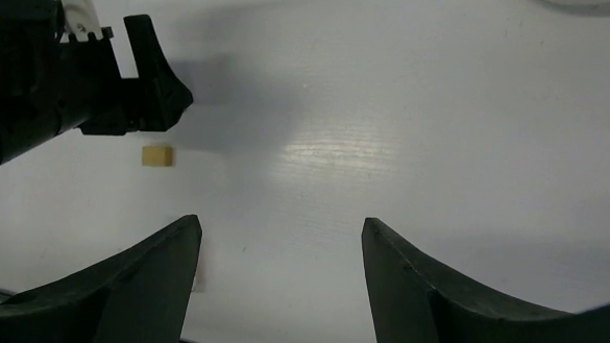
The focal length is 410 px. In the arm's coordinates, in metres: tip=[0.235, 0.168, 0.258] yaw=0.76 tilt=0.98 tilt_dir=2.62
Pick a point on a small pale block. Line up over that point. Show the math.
Small pale block: pixel (154, 155)
Spot straight below the gripper: (392, 207)
Error right in the image ≈ -0.257 m
Error up in the image ≈ 0.054 m
Image right, in the arm's axes = (cos(yaw), sin(yaw)) = (cos(0.76), sin(0.76)) = (0.725, 0.689)
Image up, in the arm's axes = (-sin(yaw), cos(yaw)) = (-0.689, 0.725)
Move = error right × image right + error up × image up = -0.257 × (0.725, 0.689) + 0.054 × (-0.689, 0.725) = (-0.224, -0.138) m
New position = tip + move = (0.235, 0.168) + (-0.224, -0.138) = (0.011, 0.030) m
Length of the move = √((-0.224)² + (-0.138)²) = 0.263 m
Lined up before the move (within 0.02 m)? 0.263 ≥ 0.02, so no
